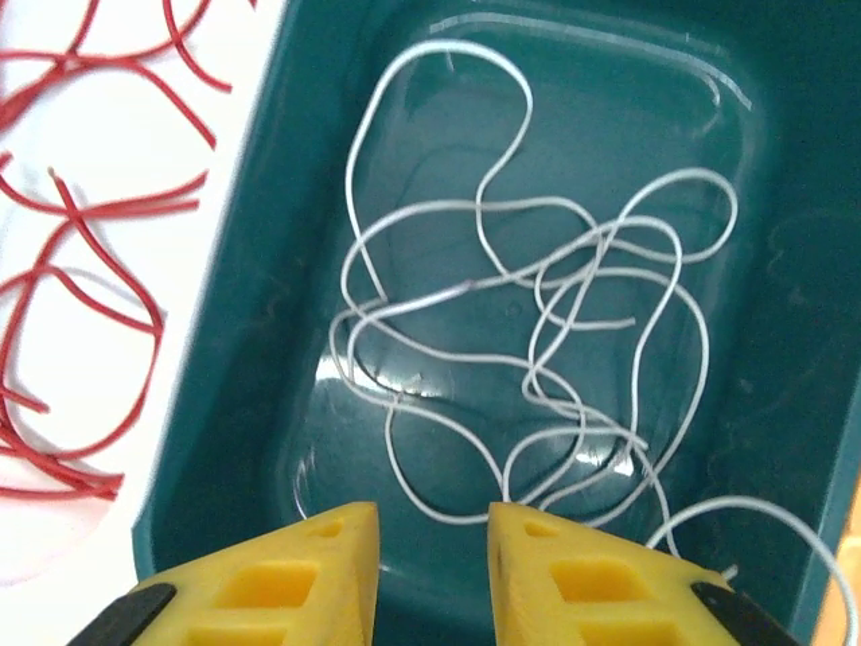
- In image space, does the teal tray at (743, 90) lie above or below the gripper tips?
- The teal tray at (743, 90) appears above the gripper tips in the image.
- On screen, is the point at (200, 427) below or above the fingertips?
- In the photo, the point at (200, 427) is above the fingertips.
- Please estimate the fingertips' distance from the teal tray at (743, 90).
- 180 millimeters away.
